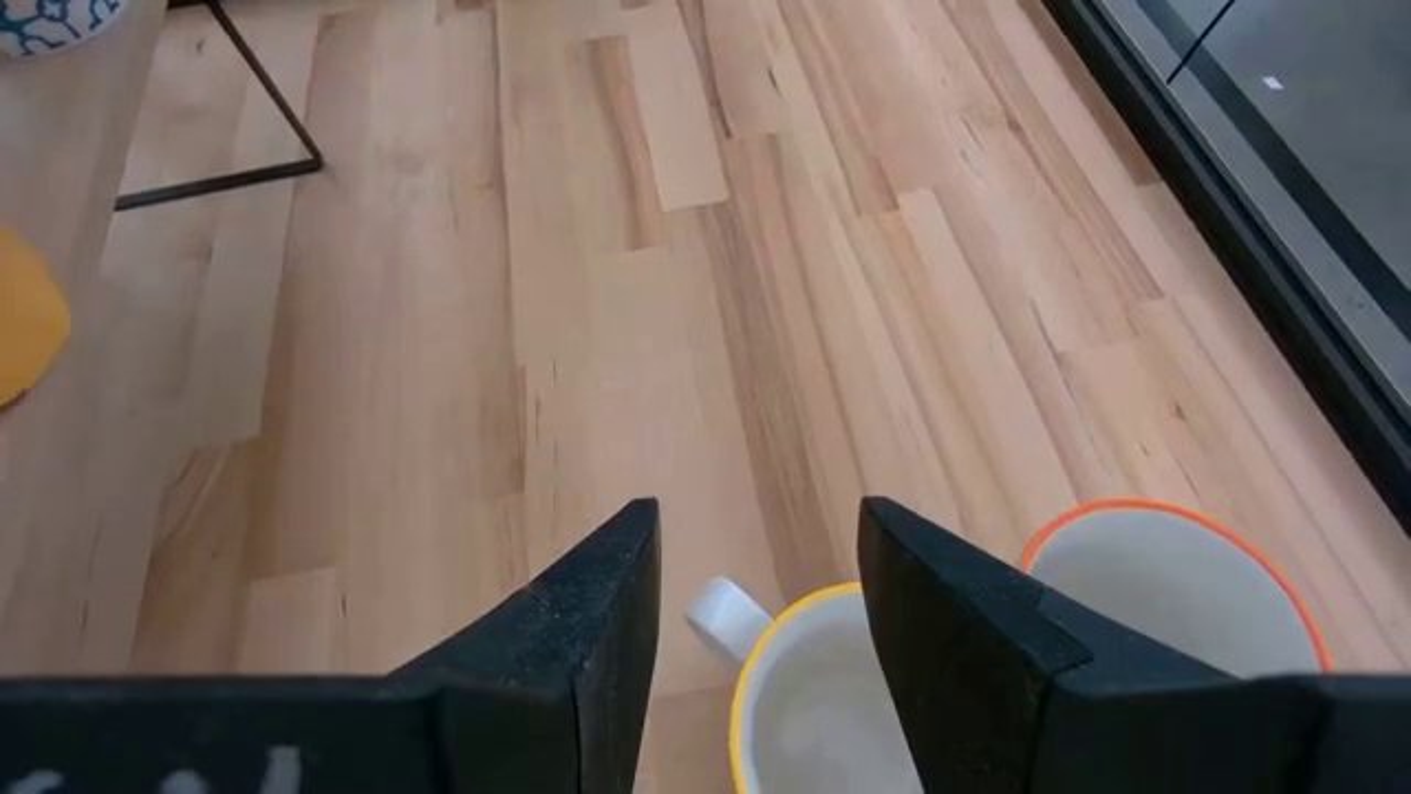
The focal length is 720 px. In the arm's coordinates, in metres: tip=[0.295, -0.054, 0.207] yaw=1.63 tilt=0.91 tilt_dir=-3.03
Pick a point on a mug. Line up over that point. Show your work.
Mug: pixel (1138, 559)
Spot straight below the gripper: (763, 670)
Gap right in the image ≈ 0.124 m
Gap up in the image ≈ 0.037 m
Image right, in the arm's axes = (cos(yaw), sin(yaw)) = (cos(1.63), sin(1.63)) = (-0.059, 0.998)
Image up, in the arm's axes = (-sin(yaw), cos(yaw)) = (-0.998, -0.059)
Move = gap right × image right + gap up × image up = 0.124 × (-0.059, 0.998) + 0.037 × (-0.998, -0.059) = (-0.044, 0.122) m
Goal = tip + move = (0.295, -0.054) + (-0.044, 0.122) = (0.251, 0.068) m
Length of the move = √((-0.044)² + 0.122²) = 0.130 m
Lined up before the move (within 0.02 m)? 0.130 ≥ 0.02, so no
